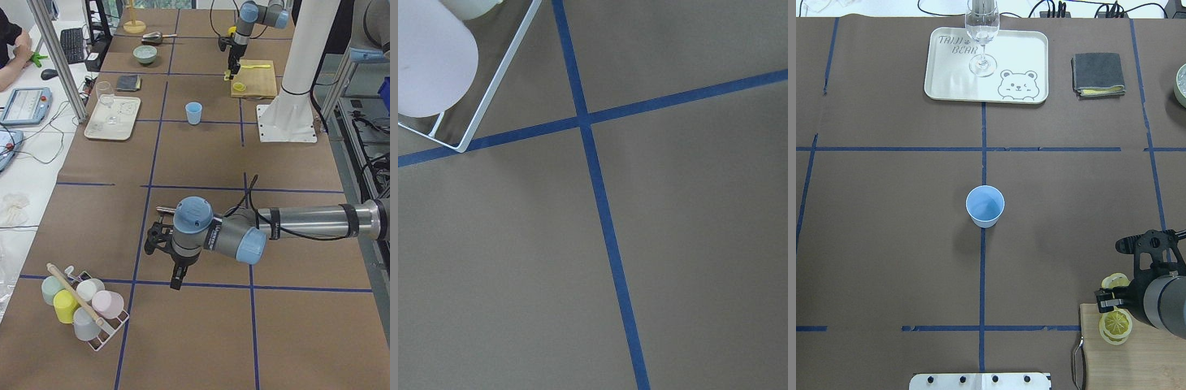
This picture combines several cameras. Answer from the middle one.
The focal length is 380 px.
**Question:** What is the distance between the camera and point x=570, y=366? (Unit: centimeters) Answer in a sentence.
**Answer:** The camera sees point x=570, y=366 at a depth of 31.6 centimeters.

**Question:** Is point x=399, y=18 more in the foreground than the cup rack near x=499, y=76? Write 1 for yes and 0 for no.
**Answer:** 1

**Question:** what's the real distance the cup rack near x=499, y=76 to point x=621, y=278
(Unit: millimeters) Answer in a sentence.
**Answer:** A string stretched from the cup rack near x=499, y=76 to point x=621, y=278 would measure 208 millimeters.

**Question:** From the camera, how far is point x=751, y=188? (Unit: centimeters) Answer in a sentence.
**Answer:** From the lens, point x=751, y=188 is about 32.8 centimeters away.

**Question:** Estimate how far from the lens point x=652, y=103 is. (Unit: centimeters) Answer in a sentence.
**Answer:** From the lens, point x=652, y=103 is about 33.8 centimeters away.

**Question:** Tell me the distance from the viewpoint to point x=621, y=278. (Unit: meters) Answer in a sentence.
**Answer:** The estimated depth of point x=621, y=278 from the camera is 0.323 meters.

